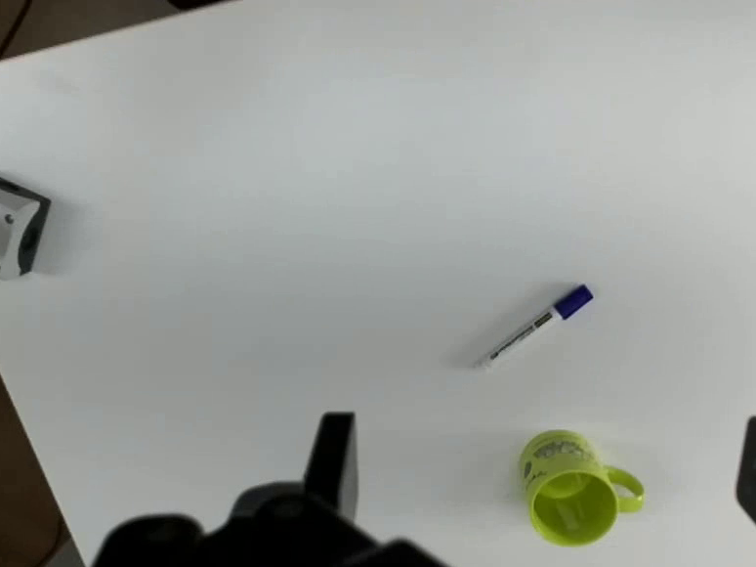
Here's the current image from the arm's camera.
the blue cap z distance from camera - 713 millimetres
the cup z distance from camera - 733 millimetres
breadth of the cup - 112 millimetres
